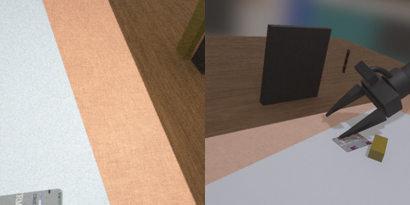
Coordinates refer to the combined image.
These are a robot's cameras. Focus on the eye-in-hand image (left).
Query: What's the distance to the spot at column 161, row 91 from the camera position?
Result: 175.4 cm.
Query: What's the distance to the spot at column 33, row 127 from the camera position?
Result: 17.6 cm.
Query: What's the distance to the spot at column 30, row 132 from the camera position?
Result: 17.2 cm.
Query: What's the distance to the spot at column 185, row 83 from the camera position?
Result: 190.0 cm.
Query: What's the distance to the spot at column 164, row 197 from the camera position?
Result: 14.3 cm.
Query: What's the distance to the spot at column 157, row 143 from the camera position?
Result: 18.1 cm.
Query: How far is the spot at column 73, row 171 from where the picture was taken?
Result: 15.0 cm.
